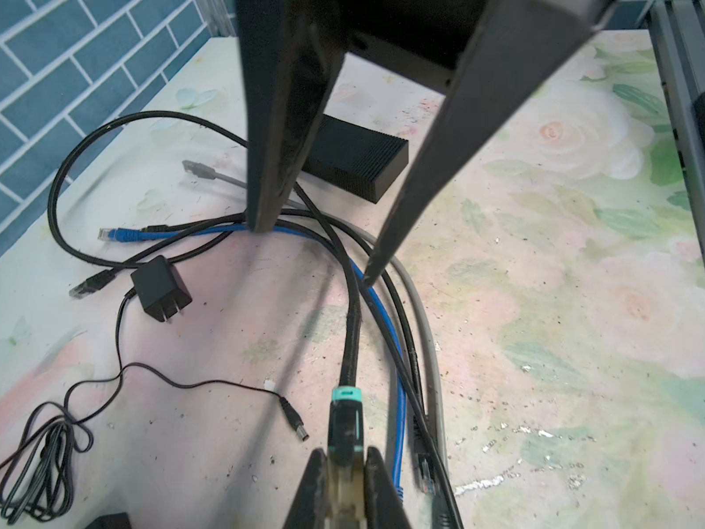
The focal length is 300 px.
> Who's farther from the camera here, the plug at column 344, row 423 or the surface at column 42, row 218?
the surface at column 42, row 218
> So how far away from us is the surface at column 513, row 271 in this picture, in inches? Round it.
approximately 10 inches
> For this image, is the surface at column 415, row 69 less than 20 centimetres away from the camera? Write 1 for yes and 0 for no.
1
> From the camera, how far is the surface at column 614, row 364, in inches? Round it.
approximately 8 inches
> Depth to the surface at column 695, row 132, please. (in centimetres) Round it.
approximately 32 centimetres
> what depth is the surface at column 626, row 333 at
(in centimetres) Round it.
approximately 22 centimetres
